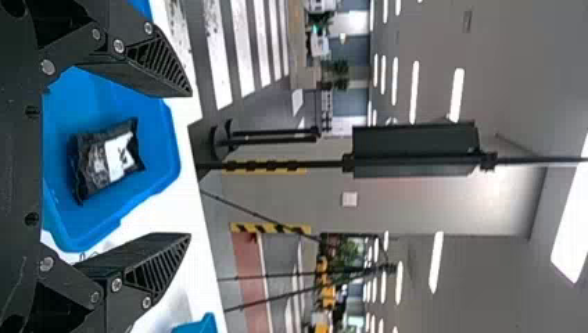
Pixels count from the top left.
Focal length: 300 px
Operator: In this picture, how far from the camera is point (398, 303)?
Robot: 301.0 inches
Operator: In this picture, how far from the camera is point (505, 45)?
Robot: 117.1 inches
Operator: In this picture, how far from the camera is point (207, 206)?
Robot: 99.6 inches
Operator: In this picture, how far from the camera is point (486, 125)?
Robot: 131.7 inches
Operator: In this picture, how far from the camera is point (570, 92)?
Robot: 84.4 inches
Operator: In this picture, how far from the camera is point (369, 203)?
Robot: 105.2 inches
